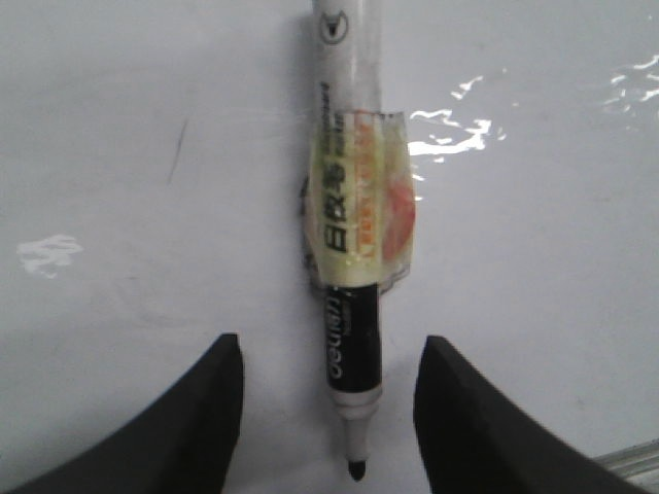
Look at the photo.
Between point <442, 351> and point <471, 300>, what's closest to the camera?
Point <442, 351> is nearer the lens.
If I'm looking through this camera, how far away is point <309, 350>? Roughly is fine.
It's about 15 cm away.
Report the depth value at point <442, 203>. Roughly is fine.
Somewhere near 14 cm.
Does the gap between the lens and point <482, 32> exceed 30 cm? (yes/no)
No
